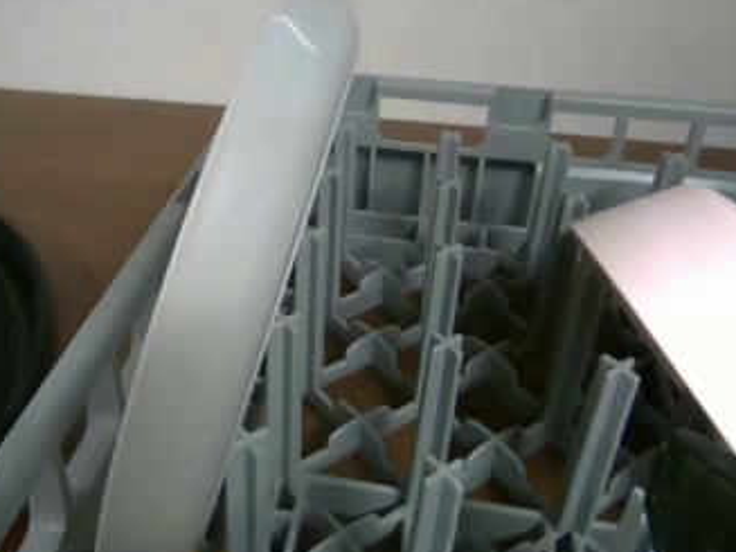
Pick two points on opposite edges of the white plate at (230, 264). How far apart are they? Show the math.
Real size ~ 2.2 cm
Edges: (168, 264), (278, 299)
Apparent size = sqrt((278 - 168)**2 + (299 - 264)**2) = 115 px
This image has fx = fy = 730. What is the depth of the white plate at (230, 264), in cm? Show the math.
Depth = focal length * real size / apparent size = 730 * 2.2 / 115 = 14.0 cm
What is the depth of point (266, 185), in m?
0.14
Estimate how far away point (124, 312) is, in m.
0.24
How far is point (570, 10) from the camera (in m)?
0.57
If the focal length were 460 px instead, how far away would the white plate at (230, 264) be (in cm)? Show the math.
Depth = focal length * real size / apparent size = 460 * 2.2 / 115 = 8.8 cm
